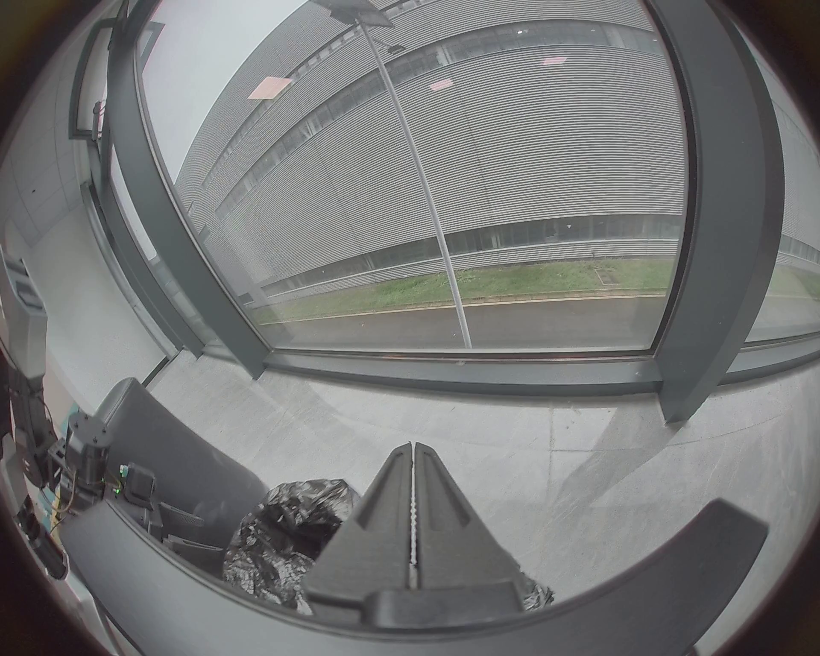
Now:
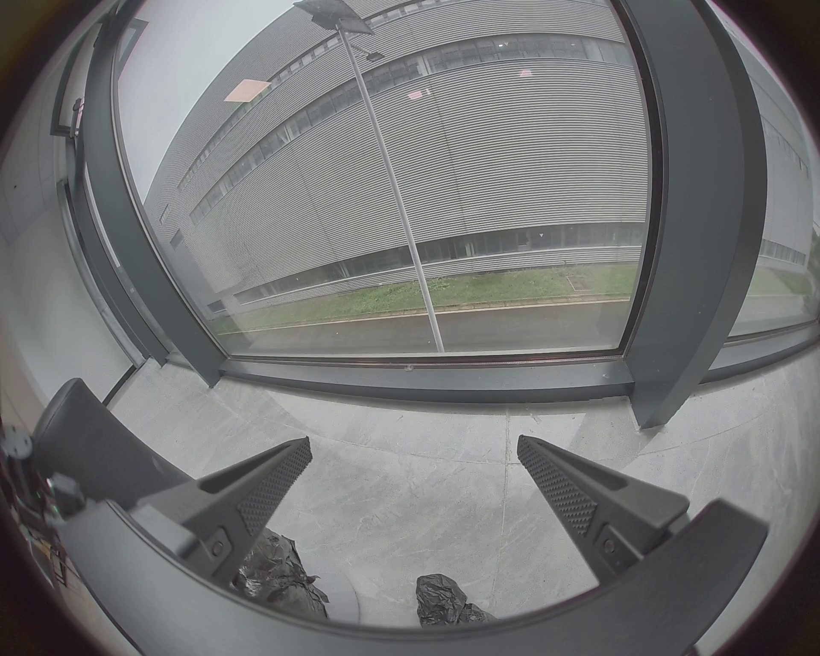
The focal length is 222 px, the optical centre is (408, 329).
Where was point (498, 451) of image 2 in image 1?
[543, 439]
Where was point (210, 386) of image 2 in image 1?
[254, 378]
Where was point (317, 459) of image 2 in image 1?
[373, 448]
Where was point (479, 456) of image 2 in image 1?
[527, 443]
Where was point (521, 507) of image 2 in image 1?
[563, 488]
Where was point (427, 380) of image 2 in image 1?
[477, 374]
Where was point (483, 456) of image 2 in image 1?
[530, 443]
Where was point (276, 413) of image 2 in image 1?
[326, 404]
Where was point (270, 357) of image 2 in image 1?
[315, 350]
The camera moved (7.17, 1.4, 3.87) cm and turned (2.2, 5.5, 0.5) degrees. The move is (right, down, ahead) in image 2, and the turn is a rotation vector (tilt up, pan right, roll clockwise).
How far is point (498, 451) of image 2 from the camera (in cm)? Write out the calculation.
In image 1: (543, 439)
Lens distortion: too large to triangulate
Estimated depth ≈ 33.7 cm
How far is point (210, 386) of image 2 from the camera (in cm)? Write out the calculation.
In image 1: (254, 378)
Lens distortion: too large to triangulate
Estimated depth ≈ 75.0 cm
